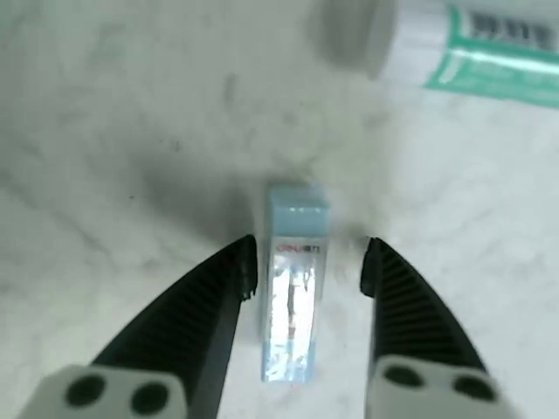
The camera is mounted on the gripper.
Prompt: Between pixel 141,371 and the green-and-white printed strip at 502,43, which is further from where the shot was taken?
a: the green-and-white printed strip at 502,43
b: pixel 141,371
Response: a

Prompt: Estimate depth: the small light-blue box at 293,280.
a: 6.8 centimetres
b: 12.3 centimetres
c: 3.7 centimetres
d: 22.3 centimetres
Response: b

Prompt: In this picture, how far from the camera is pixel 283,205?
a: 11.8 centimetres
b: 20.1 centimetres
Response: a

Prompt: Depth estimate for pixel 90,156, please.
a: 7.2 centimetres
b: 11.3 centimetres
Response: b

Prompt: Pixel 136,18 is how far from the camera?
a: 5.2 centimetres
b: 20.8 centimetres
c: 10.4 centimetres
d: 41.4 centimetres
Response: c

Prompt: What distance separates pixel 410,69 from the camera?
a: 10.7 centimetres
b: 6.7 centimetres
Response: a

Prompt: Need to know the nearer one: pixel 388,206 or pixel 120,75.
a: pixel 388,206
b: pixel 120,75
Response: b

